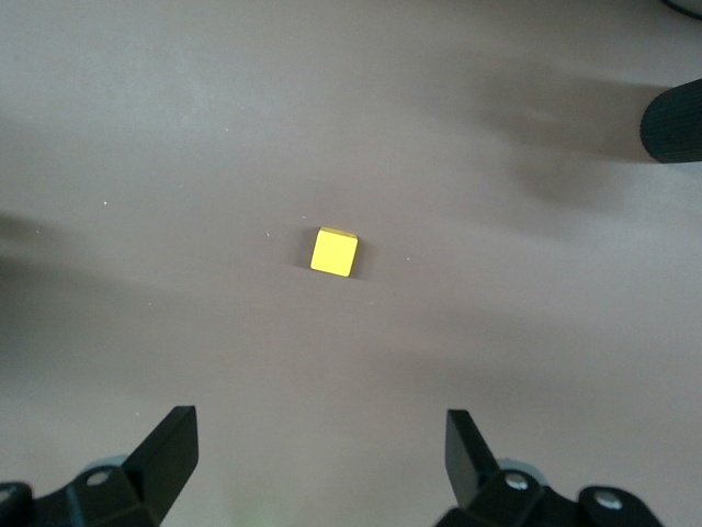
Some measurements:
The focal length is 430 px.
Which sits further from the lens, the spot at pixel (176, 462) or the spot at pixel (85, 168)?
the spot at pixel (85, 168)

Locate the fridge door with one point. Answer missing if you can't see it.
missing

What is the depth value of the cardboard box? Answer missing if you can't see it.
missing

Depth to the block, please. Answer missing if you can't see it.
20.9 in

